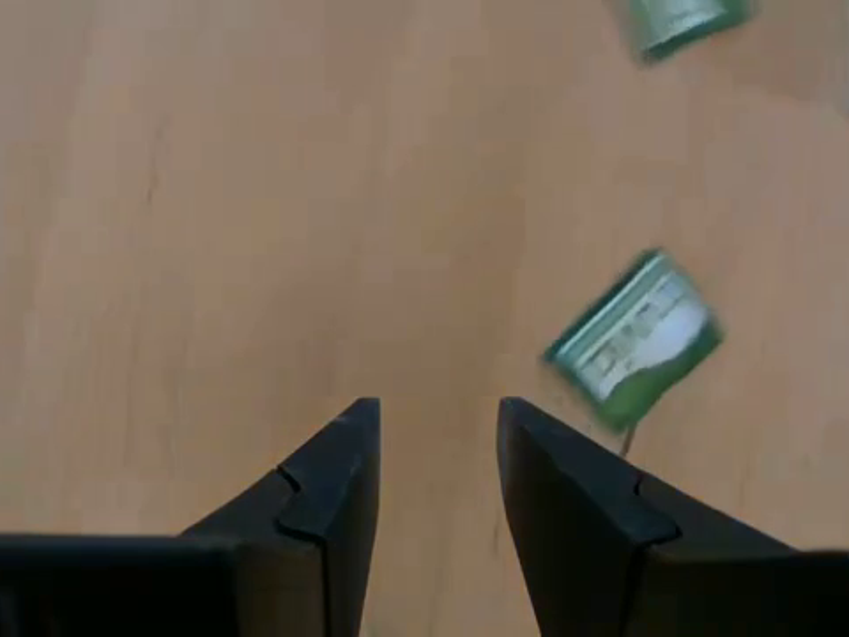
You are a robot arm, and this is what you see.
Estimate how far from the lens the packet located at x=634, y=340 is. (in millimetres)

Somewhere near 192 millimetres.

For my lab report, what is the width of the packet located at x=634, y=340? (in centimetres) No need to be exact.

Just about 5 centimetres.

